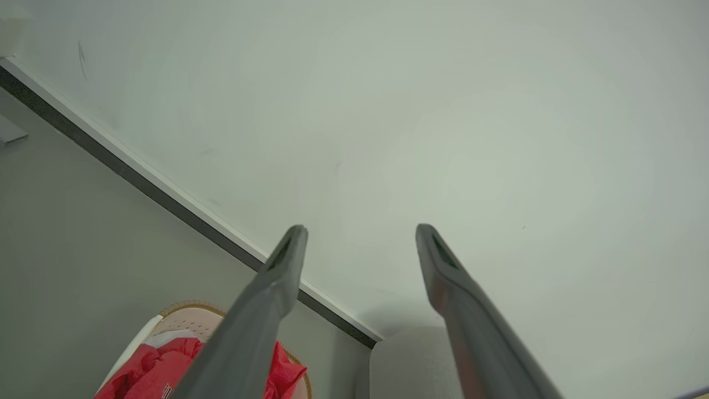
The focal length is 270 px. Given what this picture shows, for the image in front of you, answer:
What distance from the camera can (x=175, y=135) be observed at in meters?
0.53

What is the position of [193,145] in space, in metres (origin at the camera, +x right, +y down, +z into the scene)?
(-0.328, -0.134, 0.542)

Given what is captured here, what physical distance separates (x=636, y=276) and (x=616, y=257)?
0.392 feet

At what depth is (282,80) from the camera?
0.48 metres

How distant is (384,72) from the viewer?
0.47 metres

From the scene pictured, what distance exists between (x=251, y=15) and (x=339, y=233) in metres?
0.45

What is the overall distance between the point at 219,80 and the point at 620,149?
0.80 meters

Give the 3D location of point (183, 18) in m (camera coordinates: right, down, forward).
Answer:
(-0.282, -0.318, 0.426)

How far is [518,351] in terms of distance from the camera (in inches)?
2.24

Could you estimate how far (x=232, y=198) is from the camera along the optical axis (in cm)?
60.7

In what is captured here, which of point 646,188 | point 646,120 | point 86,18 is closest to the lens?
point 86,18

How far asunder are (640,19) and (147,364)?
34.73 inches

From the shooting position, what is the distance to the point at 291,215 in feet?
2.07

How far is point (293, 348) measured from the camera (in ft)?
2.22

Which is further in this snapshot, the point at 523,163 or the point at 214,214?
the point at 214,214

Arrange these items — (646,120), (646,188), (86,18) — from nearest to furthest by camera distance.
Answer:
(86,18) → (646,120) → (646,188)

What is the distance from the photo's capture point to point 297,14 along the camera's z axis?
0.43 meters

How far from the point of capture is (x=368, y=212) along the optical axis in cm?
62.3

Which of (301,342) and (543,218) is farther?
(301,342)

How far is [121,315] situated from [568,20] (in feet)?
2.92

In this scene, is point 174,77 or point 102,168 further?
point 102,168

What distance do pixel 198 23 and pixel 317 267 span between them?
1.851 ft

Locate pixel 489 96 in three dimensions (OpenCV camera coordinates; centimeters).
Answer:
(24.6, -21.1, 48.8)
